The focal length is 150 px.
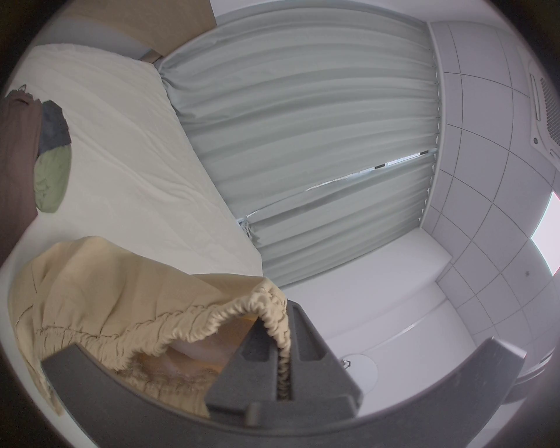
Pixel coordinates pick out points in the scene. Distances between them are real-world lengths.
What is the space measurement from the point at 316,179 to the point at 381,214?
1.041 metres

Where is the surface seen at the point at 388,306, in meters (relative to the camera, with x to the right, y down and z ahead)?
(1.488, 1.124, 1.633)

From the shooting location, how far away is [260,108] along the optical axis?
0.896m

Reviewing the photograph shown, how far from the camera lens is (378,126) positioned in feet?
3.399

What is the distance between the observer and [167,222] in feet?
1.613

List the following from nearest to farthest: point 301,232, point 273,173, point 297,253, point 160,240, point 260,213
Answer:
1. point 160,240
2. point 273,173
3. point 260,213
4. point 301,232
5. point 297,253

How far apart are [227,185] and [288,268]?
124.8cm

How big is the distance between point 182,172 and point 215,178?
0.429m

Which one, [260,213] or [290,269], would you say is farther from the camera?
[290,269]

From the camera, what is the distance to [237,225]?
133.1cm

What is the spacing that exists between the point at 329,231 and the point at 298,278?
32.83 inches

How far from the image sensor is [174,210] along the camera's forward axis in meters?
0.558

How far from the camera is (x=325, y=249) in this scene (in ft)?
5.876

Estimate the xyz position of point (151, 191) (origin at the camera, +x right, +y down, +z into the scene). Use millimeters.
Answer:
(-472, -121, 447)

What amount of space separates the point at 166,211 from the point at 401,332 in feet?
10.119

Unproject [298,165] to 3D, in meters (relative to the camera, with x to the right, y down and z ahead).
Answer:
(0.150, -0.473, 1.166)

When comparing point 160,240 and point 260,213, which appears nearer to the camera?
point 160,240

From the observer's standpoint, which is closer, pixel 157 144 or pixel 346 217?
pixel 157 144

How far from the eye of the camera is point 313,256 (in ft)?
5.975

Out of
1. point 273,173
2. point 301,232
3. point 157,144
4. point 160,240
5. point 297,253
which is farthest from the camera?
point 297,253

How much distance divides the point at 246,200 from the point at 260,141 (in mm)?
502

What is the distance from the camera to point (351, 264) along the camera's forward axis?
207.9 centimetres

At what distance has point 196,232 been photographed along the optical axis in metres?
0.668
